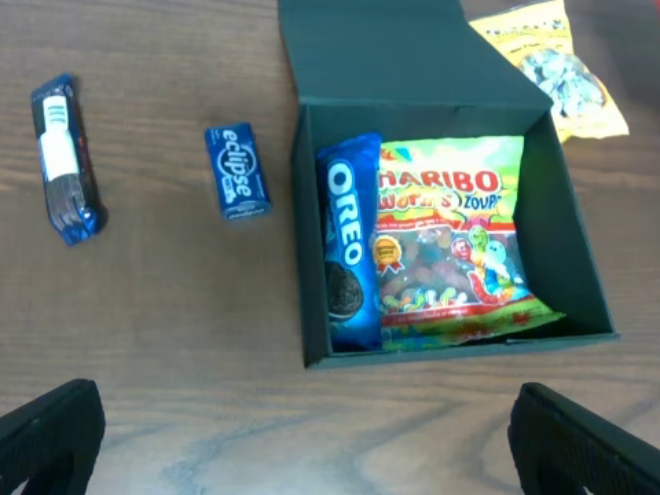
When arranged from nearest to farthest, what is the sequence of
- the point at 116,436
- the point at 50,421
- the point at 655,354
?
the point at 50,421 → the point at 116,436 → the point at 655,354

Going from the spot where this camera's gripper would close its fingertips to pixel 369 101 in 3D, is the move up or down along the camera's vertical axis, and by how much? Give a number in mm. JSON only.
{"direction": "up", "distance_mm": 141}

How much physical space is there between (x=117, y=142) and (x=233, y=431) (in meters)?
0.253

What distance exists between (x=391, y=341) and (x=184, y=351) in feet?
0.505

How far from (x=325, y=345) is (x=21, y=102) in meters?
0.333

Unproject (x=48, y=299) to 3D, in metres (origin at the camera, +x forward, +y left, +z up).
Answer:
(0.318, 0.209, -0.038)

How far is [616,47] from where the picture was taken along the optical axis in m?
0.511

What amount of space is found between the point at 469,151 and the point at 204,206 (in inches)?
8.97

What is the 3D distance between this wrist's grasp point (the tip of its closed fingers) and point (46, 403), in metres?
0.048

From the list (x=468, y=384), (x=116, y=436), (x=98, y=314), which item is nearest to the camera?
(x=116, y=436)

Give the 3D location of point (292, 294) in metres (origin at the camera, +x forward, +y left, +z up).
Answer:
(0.353, 0.030, -0.037)

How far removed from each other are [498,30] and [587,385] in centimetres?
34.7

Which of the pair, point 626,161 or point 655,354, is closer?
point 655,354

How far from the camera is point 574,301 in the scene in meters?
0.334

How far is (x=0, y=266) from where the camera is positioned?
0.319m

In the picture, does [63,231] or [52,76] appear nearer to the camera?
[63,231]

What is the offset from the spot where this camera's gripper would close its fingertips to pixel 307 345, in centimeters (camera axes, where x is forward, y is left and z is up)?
(23.2, 1.0, -3.8)

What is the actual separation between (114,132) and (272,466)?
0.974ft

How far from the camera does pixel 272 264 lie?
35.8 cm

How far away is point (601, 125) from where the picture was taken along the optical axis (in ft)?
1.434

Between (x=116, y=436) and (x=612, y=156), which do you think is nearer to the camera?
(x=116, y=436)

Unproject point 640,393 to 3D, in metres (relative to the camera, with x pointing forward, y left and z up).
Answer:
(0.379, -0.254, -0.120)

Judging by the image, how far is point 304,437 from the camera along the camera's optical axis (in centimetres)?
32.1

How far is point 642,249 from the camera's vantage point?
427mm

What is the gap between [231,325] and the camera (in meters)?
0.337

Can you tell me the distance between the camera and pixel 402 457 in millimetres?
329

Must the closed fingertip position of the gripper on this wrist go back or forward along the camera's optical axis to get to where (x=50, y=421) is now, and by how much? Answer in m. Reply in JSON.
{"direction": "back", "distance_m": 0.021}
